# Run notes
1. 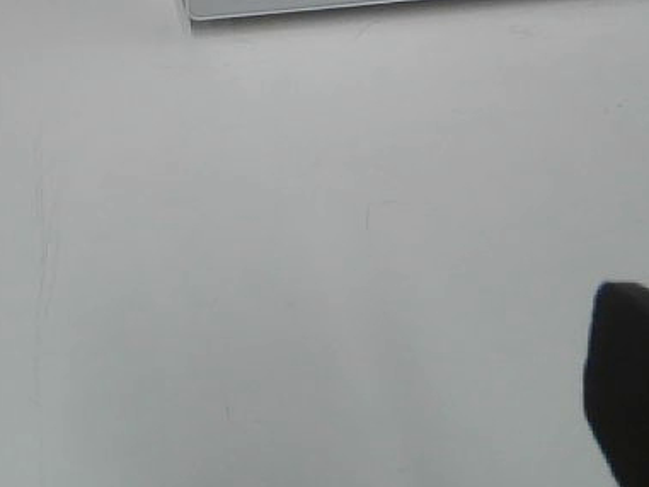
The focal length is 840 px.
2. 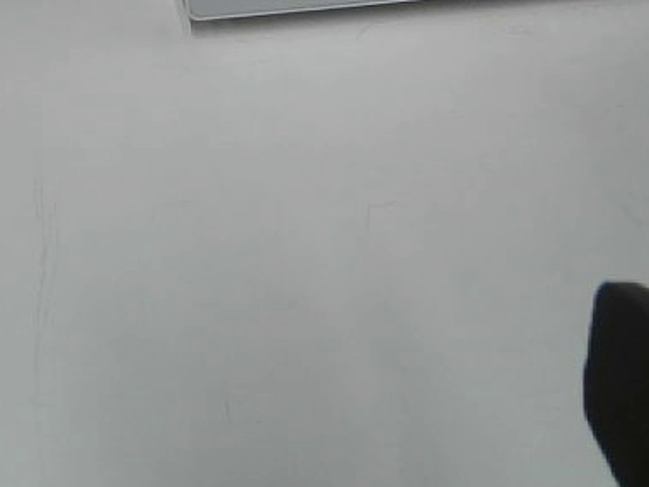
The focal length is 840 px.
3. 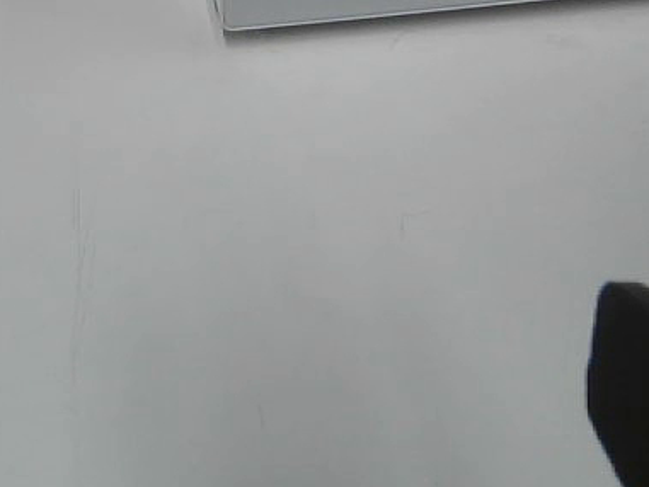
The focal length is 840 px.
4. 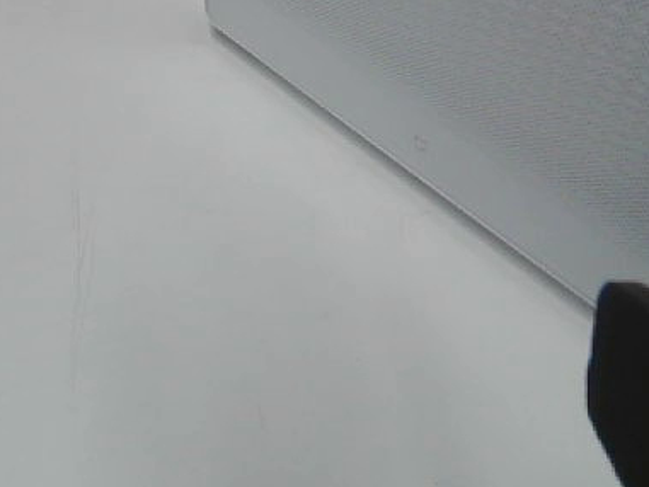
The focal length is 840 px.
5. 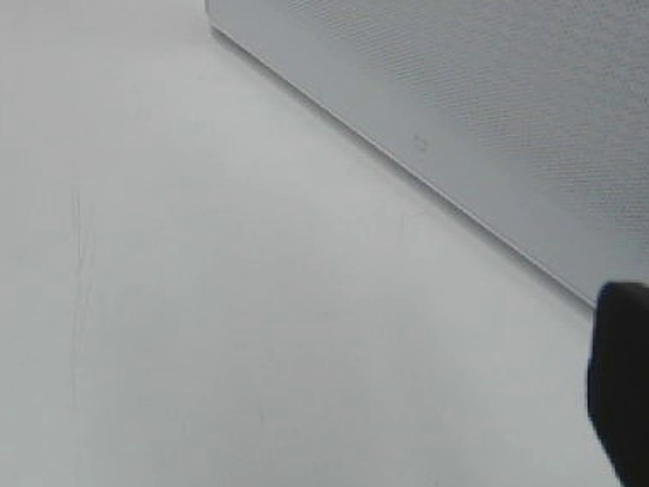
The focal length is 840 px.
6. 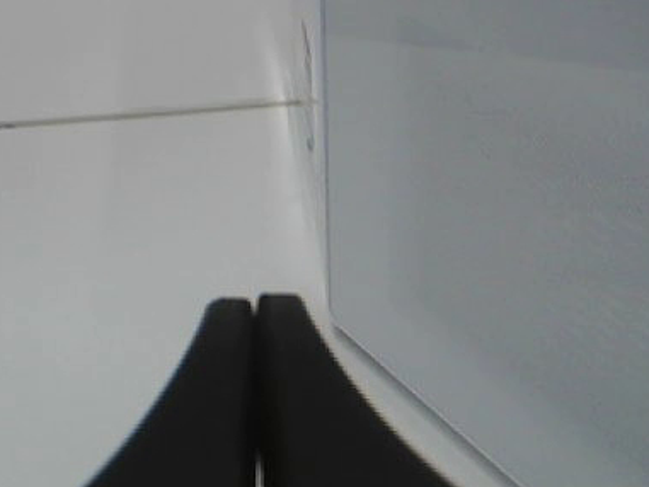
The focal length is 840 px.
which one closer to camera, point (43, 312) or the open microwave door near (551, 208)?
open microwave door near (551, 208)
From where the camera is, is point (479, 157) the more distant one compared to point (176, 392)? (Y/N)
Y
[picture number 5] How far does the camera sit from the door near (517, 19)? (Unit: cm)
33.3
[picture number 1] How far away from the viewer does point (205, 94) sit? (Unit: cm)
49.6
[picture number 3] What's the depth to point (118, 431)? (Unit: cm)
36.6
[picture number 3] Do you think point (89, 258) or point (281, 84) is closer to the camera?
point (89, 258)
